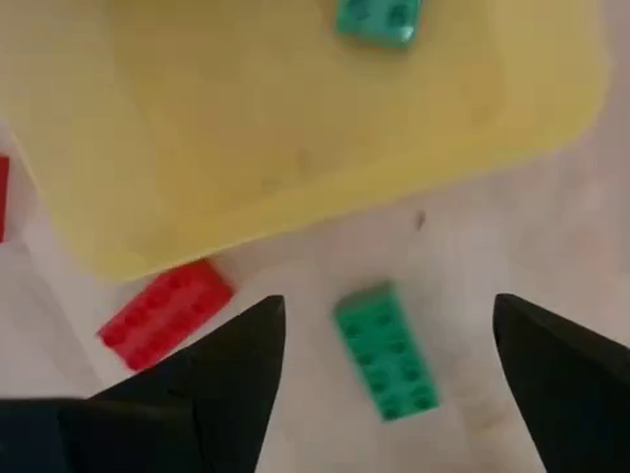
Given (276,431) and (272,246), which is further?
(276,431)

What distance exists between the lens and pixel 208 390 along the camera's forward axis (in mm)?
63

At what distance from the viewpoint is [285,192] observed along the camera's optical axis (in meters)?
0.204

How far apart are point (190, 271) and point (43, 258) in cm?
8.4

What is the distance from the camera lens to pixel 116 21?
7.56 inches

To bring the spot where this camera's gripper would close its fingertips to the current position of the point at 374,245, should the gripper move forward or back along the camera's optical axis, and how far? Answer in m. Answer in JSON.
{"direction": "forward", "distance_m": 0.098}

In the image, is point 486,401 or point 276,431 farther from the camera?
point 276,431

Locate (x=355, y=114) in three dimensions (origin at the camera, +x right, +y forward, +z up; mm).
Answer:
(18, 190, 55)

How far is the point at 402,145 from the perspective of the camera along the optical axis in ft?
0.628

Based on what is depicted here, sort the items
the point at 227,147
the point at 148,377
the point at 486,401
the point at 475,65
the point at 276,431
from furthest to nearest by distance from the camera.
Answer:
1. the point at 276,431
2. the point at 486,401
3. the point at 227,147
4. the point at 475,65
5. the point at 148,377

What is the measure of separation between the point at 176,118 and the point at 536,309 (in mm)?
172

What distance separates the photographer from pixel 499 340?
99mm

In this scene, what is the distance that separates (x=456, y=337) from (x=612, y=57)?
0.146m

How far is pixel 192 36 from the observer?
0.190m

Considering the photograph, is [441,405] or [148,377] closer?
[148,377]

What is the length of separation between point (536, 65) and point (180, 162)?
0.166 m

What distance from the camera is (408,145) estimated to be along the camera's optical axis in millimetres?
191

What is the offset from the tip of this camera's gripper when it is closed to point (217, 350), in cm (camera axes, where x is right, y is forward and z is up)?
(-3.6, -3.3, -0.1)

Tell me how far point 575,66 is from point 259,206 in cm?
15.4

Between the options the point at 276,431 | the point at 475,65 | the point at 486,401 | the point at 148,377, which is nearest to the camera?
the point at 148,377

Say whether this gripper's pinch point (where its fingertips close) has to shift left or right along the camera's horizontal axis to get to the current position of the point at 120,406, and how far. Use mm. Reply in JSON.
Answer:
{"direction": "left", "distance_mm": 39}

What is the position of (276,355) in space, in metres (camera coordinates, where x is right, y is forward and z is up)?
(-0.008, 0.096, -0.027)

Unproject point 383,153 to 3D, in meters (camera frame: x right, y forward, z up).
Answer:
(0.032, 0.193, 0.038)

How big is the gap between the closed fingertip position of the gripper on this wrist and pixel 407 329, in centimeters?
10.3

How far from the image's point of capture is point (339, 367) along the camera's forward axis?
227 millimetres

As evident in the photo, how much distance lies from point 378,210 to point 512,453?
0.524 feet

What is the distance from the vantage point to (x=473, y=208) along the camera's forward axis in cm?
19.6
